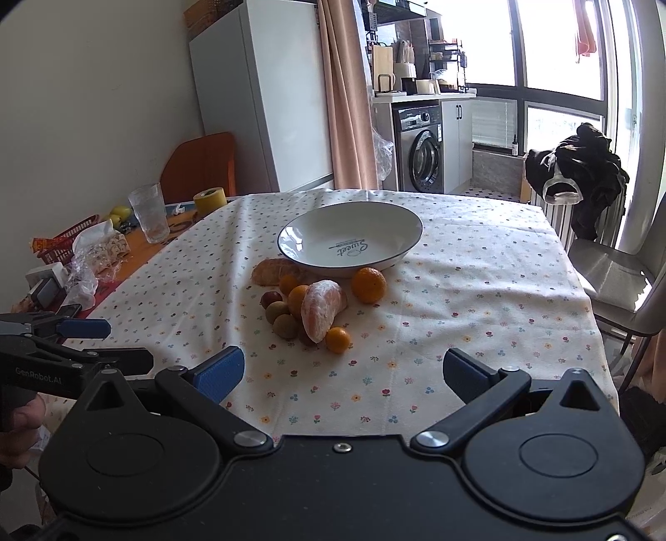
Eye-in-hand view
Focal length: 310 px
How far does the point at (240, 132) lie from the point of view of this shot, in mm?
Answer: 1150 millimetres.
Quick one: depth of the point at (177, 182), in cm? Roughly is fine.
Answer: 125 centimetres.
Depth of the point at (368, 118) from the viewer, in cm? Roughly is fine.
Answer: 132 centimetres.
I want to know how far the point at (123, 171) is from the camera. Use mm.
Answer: 1088 millimetres.
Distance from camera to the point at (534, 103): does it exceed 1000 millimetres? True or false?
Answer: True.
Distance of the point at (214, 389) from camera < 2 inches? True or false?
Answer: False.
